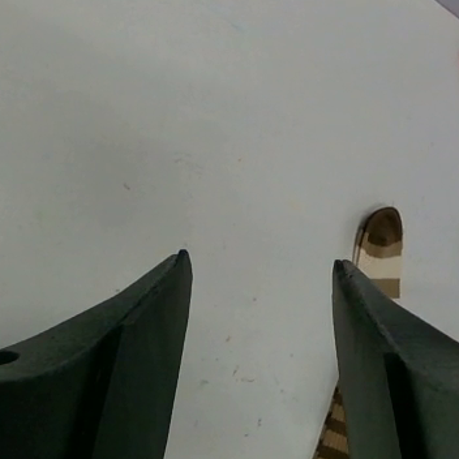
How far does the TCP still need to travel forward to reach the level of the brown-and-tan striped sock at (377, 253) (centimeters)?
22.5 cm forward.
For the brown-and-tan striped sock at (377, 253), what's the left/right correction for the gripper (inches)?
For the brown-and-tan striped sock at (377, 253): 4.1 in right.
